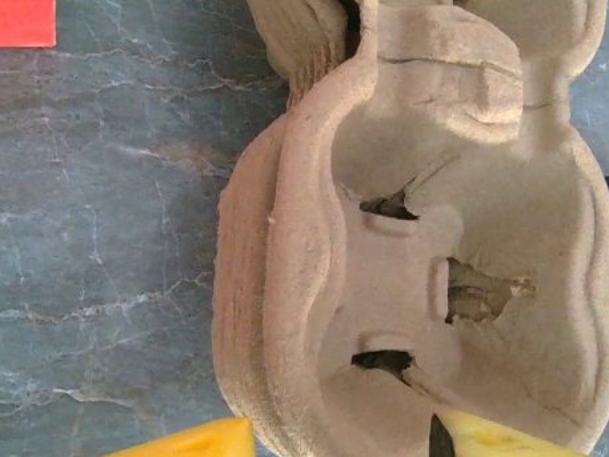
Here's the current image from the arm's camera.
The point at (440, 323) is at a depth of 17 cm.
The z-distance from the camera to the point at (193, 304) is 18 cm.
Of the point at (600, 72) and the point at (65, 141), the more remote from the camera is the point at (600, 72).
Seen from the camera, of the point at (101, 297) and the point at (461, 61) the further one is the point at (101, 297).
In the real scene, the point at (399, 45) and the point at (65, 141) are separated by 11 cm, point to point.
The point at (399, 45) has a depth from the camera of 13 cm.
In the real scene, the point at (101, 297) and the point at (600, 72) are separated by 28 cm, point to point.
